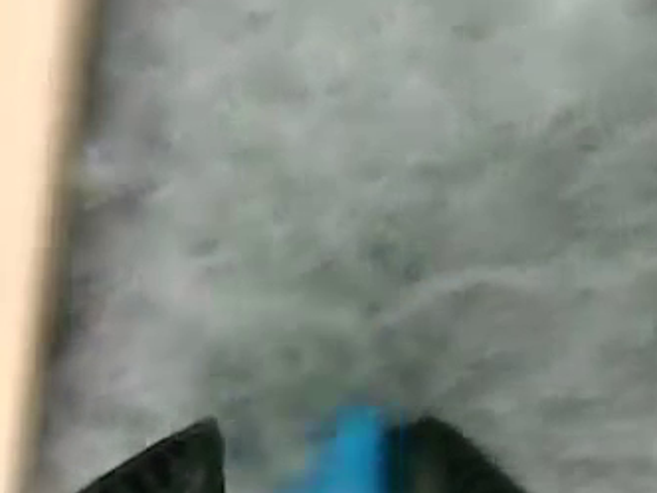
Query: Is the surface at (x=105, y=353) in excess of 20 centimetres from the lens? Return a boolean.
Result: false
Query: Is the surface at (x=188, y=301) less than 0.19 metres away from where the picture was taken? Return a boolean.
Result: true
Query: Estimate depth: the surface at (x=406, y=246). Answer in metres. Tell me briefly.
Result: The surface at (x=406, y=246) appears at a camera distance of 0.106 metres.
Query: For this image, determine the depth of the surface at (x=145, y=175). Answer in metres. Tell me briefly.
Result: The z-distance from the camera to the surface at (x=145, y=175) is 0.103 metres.
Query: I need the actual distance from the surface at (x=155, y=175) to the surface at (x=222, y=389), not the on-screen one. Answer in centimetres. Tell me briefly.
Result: From the surface at (x=155, y=175) to the surface at (x=222, y=389) it is 3.1 centimetres.
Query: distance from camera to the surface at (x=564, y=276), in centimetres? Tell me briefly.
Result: The distance between the lens and the surface at (x=564, y=276) is 10.6 centimetres.
